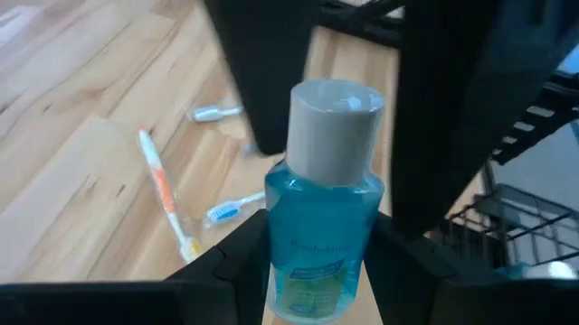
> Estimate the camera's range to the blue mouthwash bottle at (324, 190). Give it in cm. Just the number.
7.7
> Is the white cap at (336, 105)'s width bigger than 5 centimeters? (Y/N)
N
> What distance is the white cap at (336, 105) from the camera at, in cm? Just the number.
6.8
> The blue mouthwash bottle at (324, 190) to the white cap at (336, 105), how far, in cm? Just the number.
2.3
